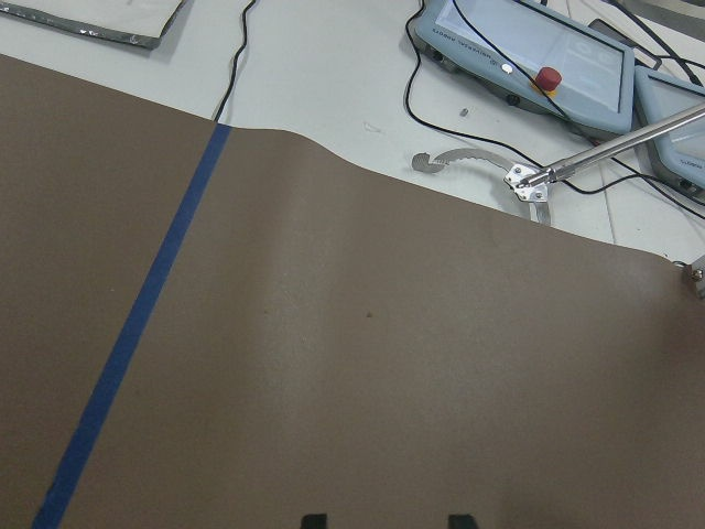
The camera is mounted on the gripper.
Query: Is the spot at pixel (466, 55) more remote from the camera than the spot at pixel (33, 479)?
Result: Yes.
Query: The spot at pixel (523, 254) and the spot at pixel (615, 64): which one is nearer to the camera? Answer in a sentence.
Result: Comparing the spot at pixel (523, 254) and the spot at pixel (615, 64), the smaller distance from the camera belongs to the spot at pixel (523, 254).
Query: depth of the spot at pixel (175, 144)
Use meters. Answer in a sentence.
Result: The camera depth at the spot at pixel (175, 144) is 0.330 meters.
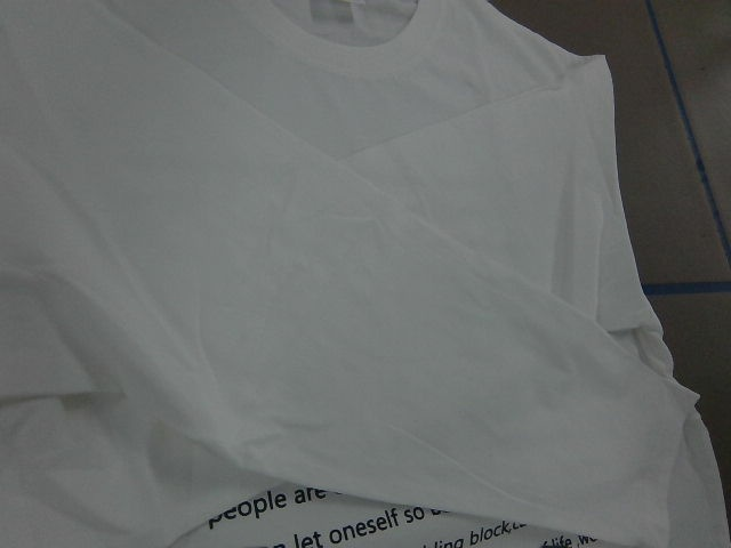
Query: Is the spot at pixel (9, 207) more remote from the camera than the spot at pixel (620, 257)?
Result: No.
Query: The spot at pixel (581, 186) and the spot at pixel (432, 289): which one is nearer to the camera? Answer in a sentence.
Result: Comparing the spot at pixel (581, 186) and the spot at pixel (432, 289), the smaller distance from the camera belongs to the spot at pixel (432, 289).
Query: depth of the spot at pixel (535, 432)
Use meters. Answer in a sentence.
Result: The camera depth at the spot at pixel (535, 432) is 0.347 meters.
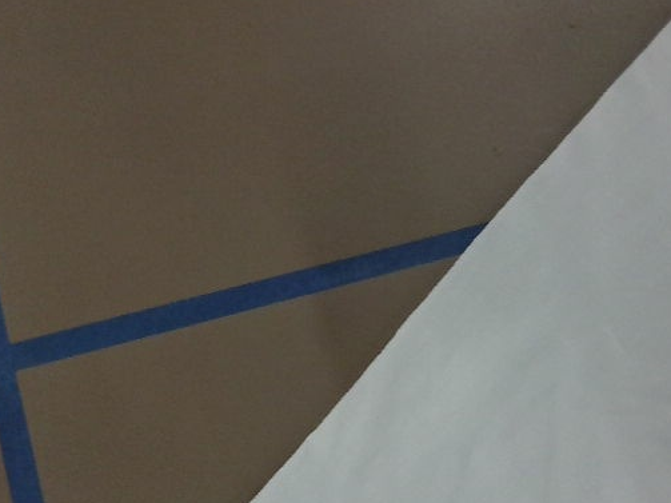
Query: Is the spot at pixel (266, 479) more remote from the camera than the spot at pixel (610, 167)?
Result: No.
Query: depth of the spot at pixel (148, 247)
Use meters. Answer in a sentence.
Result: The camera depth at the spot at pixel (148, 247) is 0.234 meters.
